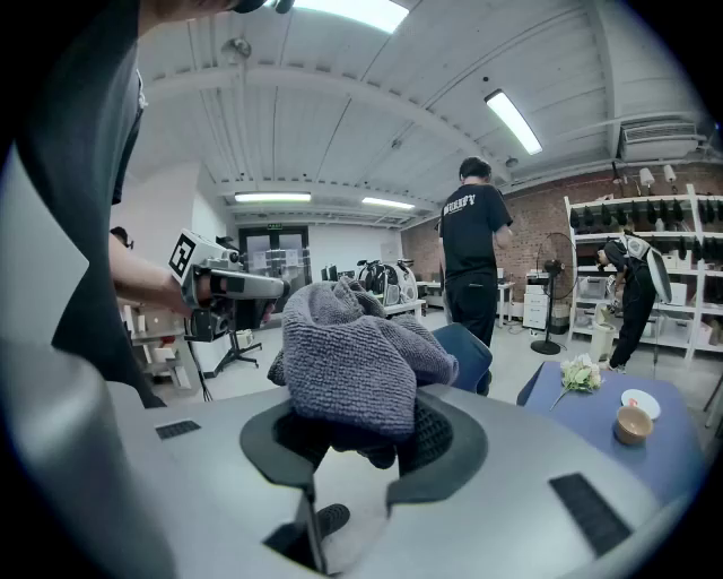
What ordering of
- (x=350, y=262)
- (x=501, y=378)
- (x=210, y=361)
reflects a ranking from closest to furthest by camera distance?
(x=501, y=378) < (x=210, y=361) < (x=350, y=262)

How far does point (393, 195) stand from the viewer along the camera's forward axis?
12.321ft

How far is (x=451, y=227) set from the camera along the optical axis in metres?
0.985

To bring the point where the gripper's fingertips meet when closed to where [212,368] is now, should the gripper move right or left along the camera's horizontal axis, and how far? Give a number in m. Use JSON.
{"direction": "left", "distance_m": 2.085}

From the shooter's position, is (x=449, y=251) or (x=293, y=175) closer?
(x=449, y=251)

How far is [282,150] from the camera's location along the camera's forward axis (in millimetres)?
1913

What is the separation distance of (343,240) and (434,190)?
2.924 m

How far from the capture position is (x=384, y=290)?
158.9 centimetres

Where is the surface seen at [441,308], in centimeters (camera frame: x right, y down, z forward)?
(219.9, 51.3, 473.2)

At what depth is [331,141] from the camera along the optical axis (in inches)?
75.54

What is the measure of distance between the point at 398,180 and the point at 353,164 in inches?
42.90

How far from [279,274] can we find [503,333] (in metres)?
5.335

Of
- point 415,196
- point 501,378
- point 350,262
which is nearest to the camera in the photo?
point 501,378

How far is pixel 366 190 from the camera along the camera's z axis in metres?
3.425

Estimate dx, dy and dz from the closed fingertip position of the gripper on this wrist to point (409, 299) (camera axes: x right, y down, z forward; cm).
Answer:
(45.2, 3.4, 158.8)

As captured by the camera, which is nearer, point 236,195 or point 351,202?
point 236,195

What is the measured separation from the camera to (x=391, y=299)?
1.643 m

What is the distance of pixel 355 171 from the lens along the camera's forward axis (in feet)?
9.050

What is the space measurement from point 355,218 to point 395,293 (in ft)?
12.958

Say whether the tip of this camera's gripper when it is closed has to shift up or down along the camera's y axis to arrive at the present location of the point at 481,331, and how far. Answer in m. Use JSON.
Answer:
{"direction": "down", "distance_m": 0.193}

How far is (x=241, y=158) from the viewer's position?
71.54 inches

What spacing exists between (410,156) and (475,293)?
8.811 ft

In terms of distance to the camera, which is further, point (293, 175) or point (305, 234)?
point (305, 234)

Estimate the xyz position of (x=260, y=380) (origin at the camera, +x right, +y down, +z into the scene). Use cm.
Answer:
(-128.1, 109.9, 176.5)

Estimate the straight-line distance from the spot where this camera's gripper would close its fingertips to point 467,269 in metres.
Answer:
1.036

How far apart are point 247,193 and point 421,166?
118.38 inches

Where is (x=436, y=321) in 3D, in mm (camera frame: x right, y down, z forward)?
(1561, 684, 3571)
